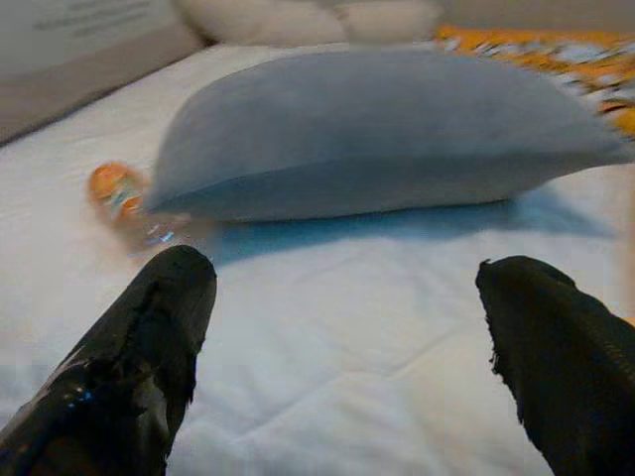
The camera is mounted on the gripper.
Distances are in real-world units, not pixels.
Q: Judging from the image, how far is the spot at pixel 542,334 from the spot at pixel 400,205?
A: Just about 311 mm.
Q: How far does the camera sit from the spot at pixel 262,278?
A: That's 363 mm.
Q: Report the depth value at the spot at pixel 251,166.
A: 316 mm or so.
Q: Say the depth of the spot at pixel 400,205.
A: 383 mm, roughly.
